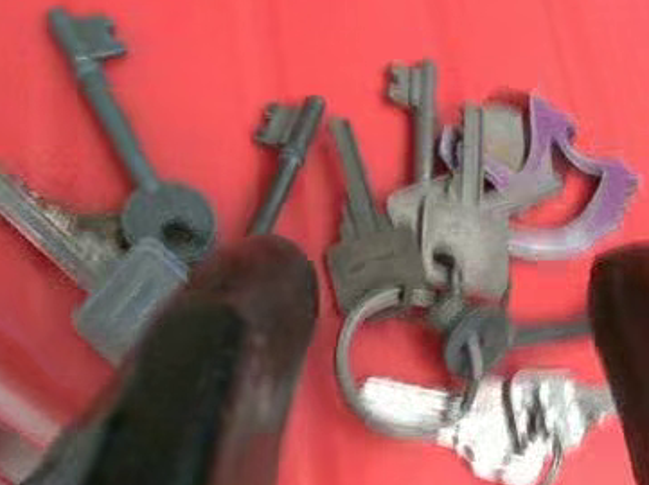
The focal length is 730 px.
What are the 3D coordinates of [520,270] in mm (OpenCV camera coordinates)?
(47, 7, 173)

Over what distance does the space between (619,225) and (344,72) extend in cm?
8.3

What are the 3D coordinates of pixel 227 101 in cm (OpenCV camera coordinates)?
(-2.2, -3.2, 17.1)

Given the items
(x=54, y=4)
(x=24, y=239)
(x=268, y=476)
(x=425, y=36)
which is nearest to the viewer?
(x=268, y=476)

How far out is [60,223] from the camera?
14.6cm

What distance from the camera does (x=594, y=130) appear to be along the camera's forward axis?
20.1 centimetres

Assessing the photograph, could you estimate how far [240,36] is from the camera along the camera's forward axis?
0.180m

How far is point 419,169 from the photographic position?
0.560ft

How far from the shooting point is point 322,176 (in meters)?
0.169

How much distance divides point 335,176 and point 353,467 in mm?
65

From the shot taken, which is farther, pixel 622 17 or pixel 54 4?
pixel 622 17

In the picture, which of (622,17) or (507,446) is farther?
(622,17)

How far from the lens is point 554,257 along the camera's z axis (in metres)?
0.174

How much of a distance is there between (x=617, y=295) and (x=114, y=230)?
9.9cm

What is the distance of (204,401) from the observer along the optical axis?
6.4cm

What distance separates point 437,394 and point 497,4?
11.9cm

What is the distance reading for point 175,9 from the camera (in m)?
0.177

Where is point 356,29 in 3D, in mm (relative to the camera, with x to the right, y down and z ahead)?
(9, -54, 190)

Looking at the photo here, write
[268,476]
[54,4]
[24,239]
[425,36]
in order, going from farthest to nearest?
[425,36] > [54,4] > [24,239] > [268,476]

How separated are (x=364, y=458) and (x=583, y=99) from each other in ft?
0.403

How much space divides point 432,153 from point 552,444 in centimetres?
7.3

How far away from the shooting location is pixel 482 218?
16.8cm

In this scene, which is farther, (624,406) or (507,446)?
(507,446)
